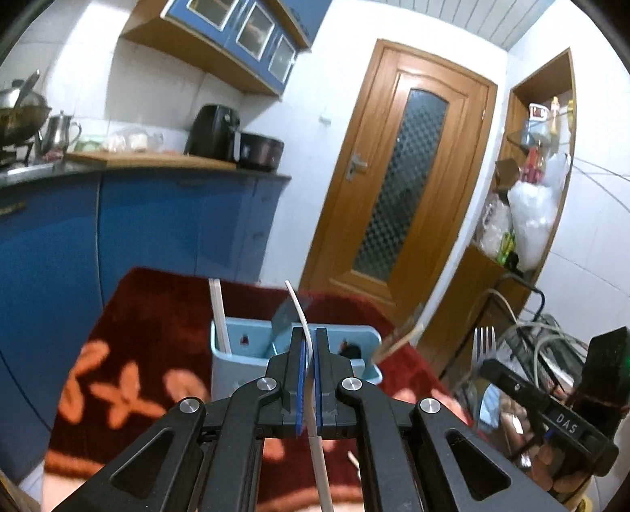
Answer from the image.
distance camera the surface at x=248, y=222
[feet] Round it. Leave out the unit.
4
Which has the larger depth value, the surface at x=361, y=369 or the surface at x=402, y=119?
surface at x=402, y=119
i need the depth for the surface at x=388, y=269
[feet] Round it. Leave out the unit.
5
